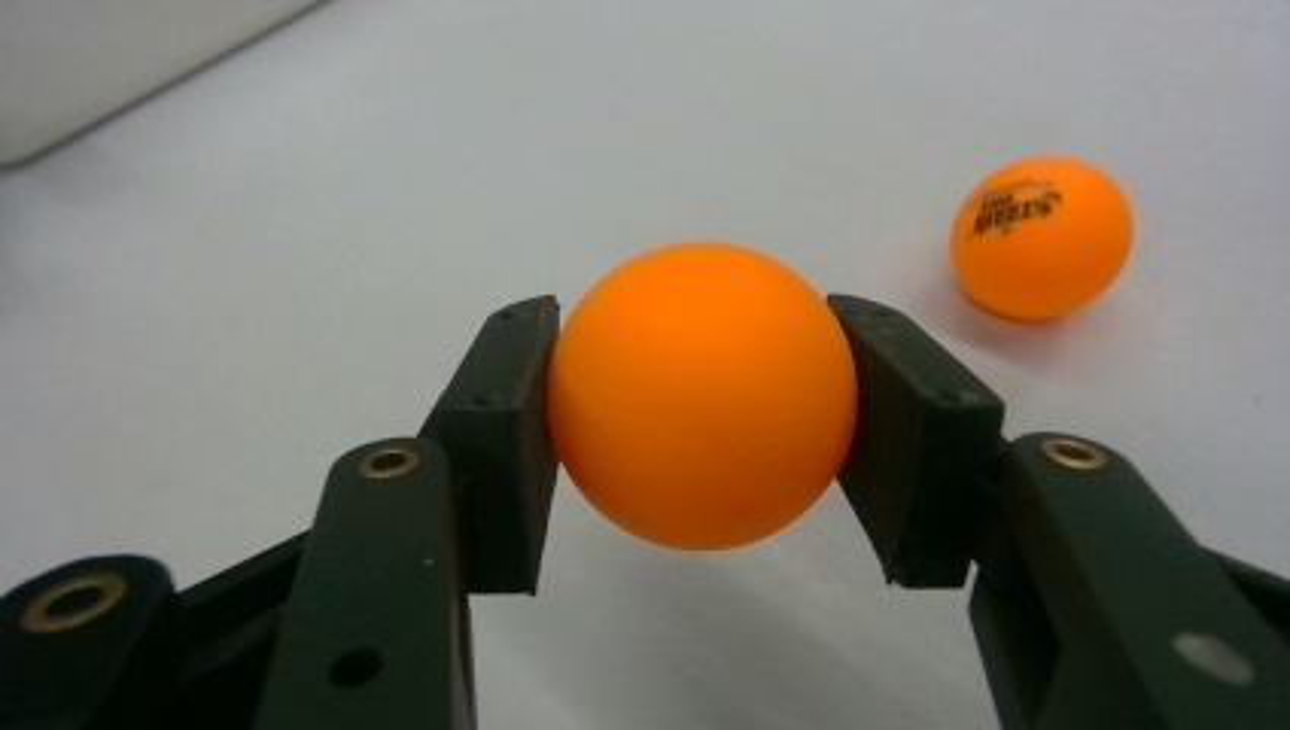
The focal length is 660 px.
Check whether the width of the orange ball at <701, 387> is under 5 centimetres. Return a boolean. True
